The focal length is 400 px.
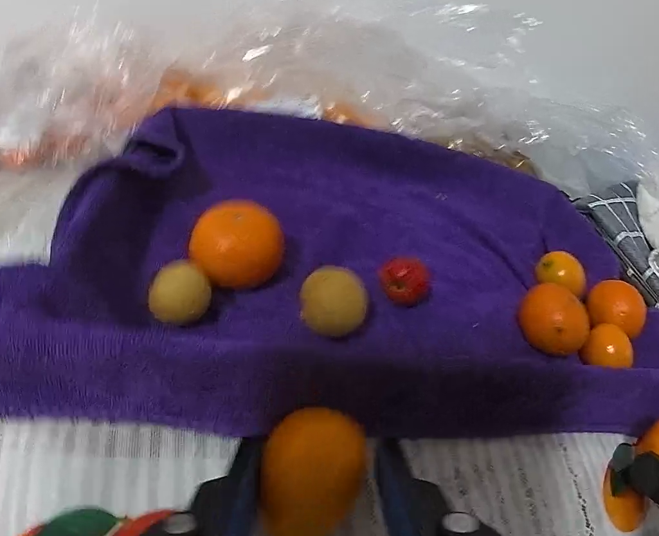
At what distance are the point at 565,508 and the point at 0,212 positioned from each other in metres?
0.343

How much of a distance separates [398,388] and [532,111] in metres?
0.289

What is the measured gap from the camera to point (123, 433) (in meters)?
0.113

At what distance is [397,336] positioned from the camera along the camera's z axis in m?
0.170

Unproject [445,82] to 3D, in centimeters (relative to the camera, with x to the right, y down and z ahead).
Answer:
(10.1, -16.9, 31.5)

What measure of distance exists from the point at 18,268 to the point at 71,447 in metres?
0.064

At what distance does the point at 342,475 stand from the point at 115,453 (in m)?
0.076

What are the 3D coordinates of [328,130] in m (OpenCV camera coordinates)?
(0.000, -0.098, 0.268)

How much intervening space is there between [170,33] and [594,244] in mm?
387

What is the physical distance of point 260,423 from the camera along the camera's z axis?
0.378ft

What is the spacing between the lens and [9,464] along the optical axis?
90 millimetres

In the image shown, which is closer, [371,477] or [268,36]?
[371,477]

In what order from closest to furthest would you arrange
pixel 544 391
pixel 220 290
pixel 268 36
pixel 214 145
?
1. pixel 544 391
2. pixel 220 290
3. pixel 214 145
4. pixel 268 36

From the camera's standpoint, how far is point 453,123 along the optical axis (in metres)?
0.299

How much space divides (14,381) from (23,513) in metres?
0.045

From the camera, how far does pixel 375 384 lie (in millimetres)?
116

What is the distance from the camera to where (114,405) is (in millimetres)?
108

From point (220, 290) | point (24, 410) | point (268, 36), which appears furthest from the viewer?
point (268, 36)

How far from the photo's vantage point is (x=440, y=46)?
1.010ft

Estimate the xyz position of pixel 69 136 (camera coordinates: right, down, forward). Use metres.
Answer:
(-0.167, -0.096, 0.211)

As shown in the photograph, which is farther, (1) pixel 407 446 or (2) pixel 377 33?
(2) pixel 377 33

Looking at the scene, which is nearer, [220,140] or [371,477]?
[371,477]

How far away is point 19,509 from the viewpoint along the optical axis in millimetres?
80
